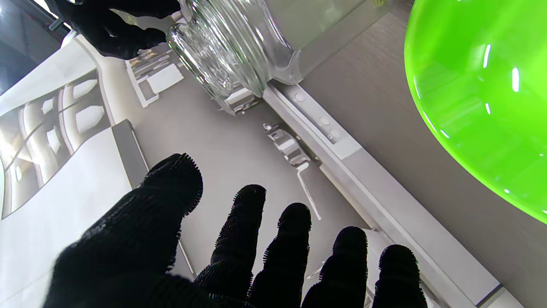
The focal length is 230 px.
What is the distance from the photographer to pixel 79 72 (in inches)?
32.92

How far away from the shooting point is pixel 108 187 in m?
0.56

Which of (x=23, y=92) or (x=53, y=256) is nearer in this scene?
(x=53, y=256)

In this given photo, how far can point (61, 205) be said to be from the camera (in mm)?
585

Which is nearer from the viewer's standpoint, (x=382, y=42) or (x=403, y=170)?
(x=382, y=42)

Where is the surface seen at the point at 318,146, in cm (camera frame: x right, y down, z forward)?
(11.4, -3.8, 52.3)

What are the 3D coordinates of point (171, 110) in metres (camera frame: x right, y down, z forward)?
(-0.265, -0.147, 0.644)

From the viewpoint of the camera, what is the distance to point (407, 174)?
1.323 feet

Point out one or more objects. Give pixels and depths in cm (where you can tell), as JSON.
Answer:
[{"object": "bowl", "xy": [483, 94]}, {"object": "jar", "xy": [231, 46], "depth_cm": 16.8}]

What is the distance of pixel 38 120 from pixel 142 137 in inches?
16.13

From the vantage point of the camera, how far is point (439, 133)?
0.567 ft

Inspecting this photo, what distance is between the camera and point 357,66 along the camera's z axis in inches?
12.69

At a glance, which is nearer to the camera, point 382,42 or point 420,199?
point 382,42

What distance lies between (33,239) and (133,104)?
1.397 ft

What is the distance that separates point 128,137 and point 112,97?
198 millimetres

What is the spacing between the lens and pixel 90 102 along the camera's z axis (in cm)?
71.2

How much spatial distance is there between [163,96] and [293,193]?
0.48 metres

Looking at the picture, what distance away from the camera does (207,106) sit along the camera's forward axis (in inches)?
24.99
